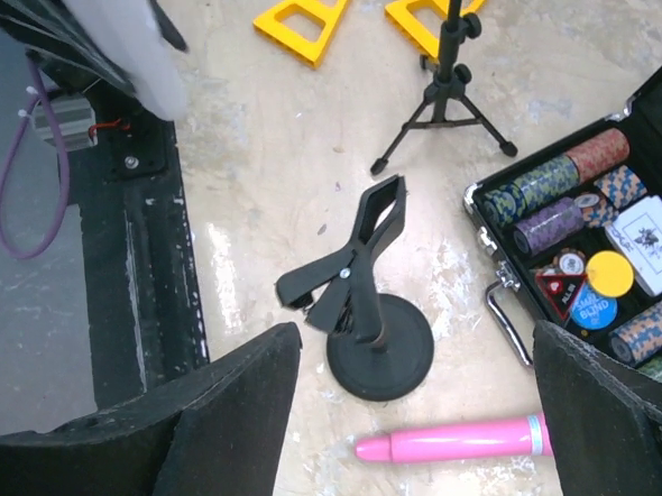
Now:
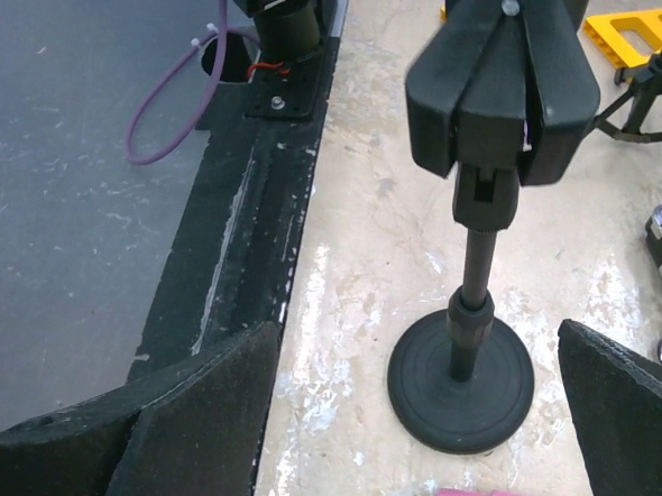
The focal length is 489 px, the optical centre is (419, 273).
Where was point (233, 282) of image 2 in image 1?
[154, 336]
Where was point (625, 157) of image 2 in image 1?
[440, 139]
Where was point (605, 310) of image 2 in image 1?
[446, 275]
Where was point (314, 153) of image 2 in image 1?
[182, 201]
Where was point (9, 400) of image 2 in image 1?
hidden
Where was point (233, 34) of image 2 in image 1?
[56, 94]
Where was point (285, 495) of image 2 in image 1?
hidden
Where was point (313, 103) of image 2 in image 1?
[164, 152]
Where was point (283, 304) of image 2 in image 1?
[202, 342]
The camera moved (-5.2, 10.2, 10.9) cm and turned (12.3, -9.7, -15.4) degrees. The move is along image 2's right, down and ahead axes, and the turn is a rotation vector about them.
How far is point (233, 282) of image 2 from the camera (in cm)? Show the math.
Match in image 1: (154, 336)
Lens distortion: small
With the camera's turn undone = (154, 336) rotated by (-12.3, 9.7, 15.4) degrees = (225, 376)
Disparity in y = 376 - 282 = 94 px
Pixels from centre = 376 - 273 = 103 px
Depth = (focal length × move down - pixels from centre × move ahead) / disparity = (489 × 10.2 - 103 × 10.9) / 94 = (4987.8 - 1122.7) / 94 = 3865.1 / 94 = 41.1 cm
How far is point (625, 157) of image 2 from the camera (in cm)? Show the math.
Match in image 1: (440, 139)
Lens distortion: small
With the camera's turn undone = (440, 139) rotated by (-12.3, 9.7, 15.4) degrees = (543, 265)
Disparity in y = 265 - 157 = 108 px
Pixels from centre = 265 - 273 = -8 px
Depth = (focal length × move down - pixels from centre × move ahead) / disparity = (489 × 10.2 - (-8) × 10.9) / 108 = (4987.8 - (-87.2)) / 108 = 5075 / 108 = 47.0 cm
